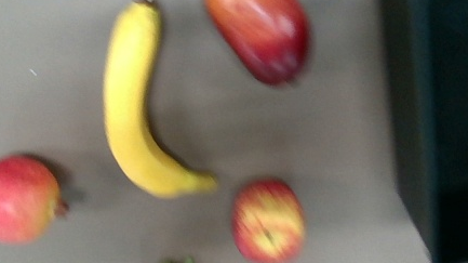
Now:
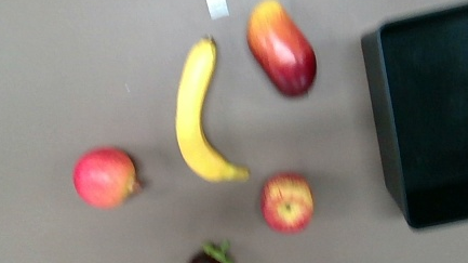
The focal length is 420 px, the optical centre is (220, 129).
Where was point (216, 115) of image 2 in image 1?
[166, 105]
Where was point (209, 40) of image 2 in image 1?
[146, 3]
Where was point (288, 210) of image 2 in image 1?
[269, 240]
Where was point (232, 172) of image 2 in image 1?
[193, 183]
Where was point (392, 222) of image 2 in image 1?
[403, 230]
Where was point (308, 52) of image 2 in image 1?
[297, 18]
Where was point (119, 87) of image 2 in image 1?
[21, 69]
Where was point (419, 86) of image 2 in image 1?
[457, 58]
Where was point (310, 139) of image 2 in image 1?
[300, 133]
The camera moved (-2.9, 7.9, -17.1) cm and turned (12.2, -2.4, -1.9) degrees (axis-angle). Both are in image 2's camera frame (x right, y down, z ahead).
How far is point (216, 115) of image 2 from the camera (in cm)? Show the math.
Match in image 1: (166, 105)
Lens distortion: small
With the camera's turn undone = (166, 105) rotated by (-12.2, 2.4, 1.9) degrees = (183, 193)
Shift in y = 193 - 115 = 78 px
Pixels from centre = 193 - 129 = 64 px
Depth = (focal length × move down - pixels from centre × move ahead) / shift = (420 × 7.9 - 64 × (-17.1)) / 78 = (3318 - (-1094.4)) / 78 = 4412.4 / 78 = 56.6 cm
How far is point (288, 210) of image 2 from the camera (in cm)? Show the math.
Match in image 1: (269, 240)
Lens distortion: small
With the camera's turn undone = (269, 240) rotated by (-12.2, 2.4, 1.9) degrees = (286, 346)
Shift in y = 346 - 210 = 136 px
Pixels from centre = 346 - 129 = 217 px
Depth = (focal length × move down - pixels from centre × move ahead) / shift = (420 × 7.9 - 217 × (-17.1)) / 136 = (3318 - (-3710.7)) / 136 = 7028.7 / 136 = 51.7 cm
